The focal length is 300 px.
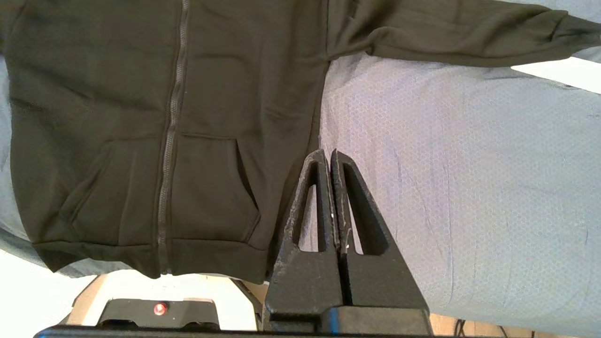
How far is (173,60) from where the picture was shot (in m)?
0.501

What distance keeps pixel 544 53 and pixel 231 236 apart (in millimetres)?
601

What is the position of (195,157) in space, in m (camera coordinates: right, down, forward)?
(-0.166, -0.021, 0.476)

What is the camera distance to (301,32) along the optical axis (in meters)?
0.504

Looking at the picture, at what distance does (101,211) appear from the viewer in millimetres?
454

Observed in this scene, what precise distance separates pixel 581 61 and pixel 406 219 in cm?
41.9

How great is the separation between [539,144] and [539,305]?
0.811ft

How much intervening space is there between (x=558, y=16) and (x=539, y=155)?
0.849 feet

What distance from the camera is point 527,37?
0.510 metres

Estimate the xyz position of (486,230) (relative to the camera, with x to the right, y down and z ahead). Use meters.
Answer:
(0.278, 0.091, 0.449)

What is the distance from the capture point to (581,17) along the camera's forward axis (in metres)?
0.531

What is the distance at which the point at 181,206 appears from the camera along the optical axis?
460mm

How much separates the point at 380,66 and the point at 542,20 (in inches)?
11.85

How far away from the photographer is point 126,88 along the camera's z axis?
496 millimetres

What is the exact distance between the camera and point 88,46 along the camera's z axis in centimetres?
50.8

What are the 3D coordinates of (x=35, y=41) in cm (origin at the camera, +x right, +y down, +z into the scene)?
(-45.5, -22.1, 51.4)

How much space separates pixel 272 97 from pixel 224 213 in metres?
0.191

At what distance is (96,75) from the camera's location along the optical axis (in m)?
0.500
